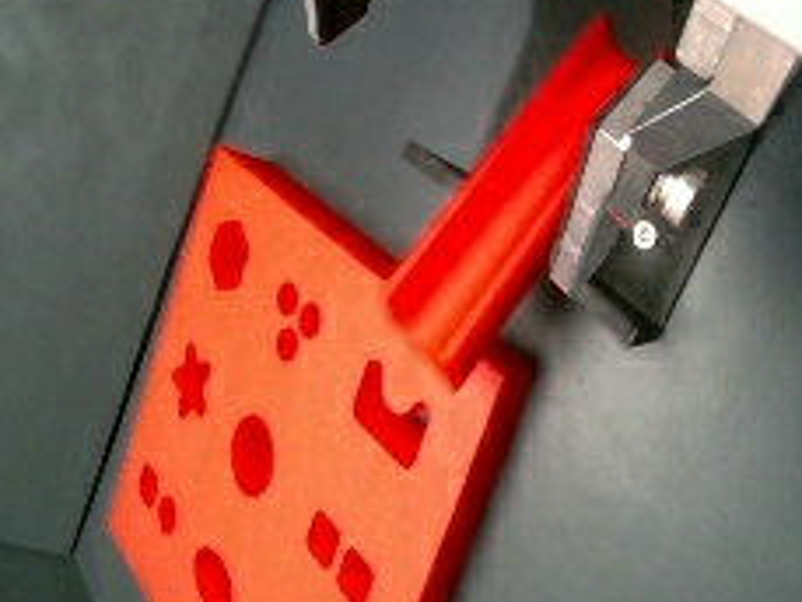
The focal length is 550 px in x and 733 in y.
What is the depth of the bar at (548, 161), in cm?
23.3
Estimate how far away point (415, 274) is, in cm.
22.0
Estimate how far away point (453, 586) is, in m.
0.307
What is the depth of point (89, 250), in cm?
43.9
